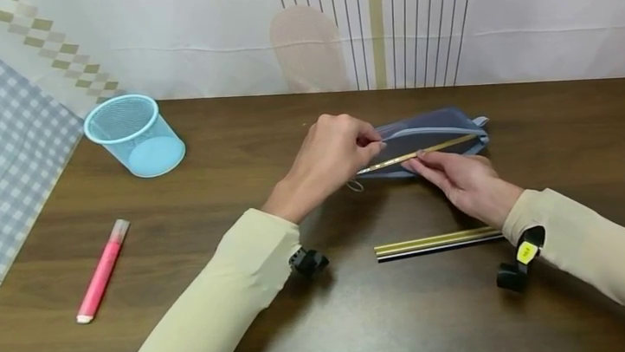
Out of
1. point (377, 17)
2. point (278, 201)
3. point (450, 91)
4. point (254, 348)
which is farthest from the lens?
point (450, 91)

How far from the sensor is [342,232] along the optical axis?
53.7 cm

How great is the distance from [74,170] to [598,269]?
688mm

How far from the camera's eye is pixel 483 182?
0.42 meters

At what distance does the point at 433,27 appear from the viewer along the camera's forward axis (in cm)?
54.1

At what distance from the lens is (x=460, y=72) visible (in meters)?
0.62

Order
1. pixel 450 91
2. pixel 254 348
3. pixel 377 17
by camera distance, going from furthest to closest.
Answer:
1. pixel 450 91
2. pixel 377 17
3. pixel 254 348

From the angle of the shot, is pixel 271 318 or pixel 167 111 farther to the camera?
pixel 167 111

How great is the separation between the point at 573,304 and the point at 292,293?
31.0 centimetres

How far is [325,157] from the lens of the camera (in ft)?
1.41

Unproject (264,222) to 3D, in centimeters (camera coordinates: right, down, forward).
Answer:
(-4.3, 4.8, 41.5)

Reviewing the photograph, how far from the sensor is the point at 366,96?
2.181 feet

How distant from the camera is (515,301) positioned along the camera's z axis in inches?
17.48

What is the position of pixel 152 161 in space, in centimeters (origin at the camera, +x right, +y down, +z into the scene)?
(-22.5, -2.6, 64.3)

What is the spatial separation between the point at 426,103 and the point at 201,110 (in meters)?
0.36

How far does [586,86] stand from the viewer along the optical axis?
0.59 m

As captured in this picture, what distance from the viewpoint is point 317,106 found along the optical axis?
0.67 m

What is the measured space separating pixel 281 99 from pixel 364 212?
26.9cm

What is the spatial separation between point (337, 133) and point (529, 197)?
0.21 meters

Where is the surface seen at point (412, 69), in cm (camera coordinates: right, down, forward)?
(15.6, -18.6, 62.0)

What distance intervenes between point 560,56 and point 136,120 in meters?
0.62

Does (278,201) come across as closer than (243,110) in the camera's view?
Yes
